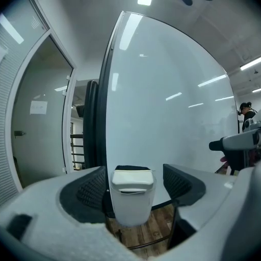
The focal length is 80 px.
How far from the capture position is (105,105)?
135 millimetres

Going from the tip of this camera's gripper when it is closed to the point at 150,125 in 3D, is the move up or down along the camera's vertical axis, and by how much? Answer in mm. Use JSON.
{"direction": "up", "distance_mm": 63}

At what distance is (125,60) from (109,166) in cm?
24.0

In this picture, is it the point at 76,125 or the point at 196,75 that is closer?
the point at 196,75

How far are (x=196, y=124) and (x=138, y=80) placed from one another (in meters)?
0.20

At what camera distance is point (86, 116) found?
0.12 m

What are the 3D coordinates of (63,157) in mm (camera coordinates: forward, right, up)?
(1079, -1187, -483)

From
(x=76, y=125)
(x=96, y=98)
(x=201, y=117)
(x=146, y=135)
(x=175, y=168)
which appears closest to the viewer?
(x=175, y=168)

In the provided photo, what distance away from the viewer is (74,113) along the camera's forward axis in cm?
340.4

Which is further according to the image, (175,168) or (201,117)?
(201,117)

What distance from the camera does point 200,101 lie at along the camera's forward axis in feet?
0.62

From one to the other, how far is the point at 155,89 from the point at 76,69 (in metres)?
1.94

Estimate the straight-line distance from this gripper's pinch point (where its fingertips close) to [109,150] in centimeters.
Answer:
6.0

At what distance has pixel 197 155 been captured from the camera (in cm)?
18.5

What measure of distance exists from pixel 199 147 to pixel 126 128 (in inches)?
9.20

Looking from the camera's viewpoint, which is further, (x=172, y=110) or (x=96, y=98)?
(x=172, y=110)

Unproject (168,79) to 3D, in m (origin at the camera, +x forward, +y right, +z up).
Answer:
(0.166, 0.098, 0.133)

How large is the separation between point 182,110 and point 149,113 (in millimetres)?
98

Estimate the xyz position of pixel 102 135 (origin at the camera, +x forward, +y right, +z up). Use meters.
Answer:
(0.134, -0.050, -0.009)

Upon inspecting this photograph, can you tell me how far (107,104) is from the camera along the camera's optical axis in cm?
13.8

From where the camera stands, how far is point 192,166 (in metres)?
0.18

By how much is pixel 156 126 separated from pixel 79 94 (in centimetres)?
396.6

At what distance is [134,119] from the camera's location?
148 mm

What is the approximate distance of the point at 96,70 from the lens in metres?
1.32

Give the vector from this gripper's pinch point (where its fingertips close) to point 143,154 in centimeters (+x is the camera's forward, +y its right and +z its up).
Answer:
(4.1, 1.5, 0.4)

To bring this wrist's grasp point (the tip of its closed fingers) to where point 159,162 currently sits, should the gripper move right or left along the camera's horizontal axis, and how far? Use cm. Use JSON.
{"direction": "right", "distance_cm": 5.2}

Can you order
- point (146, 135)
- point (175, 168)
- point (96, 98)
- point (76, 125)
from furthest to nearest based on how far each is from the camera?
1. point (76, 125)
2. point (146, 135)
3. point (96, 98)
4. point (175, 168)
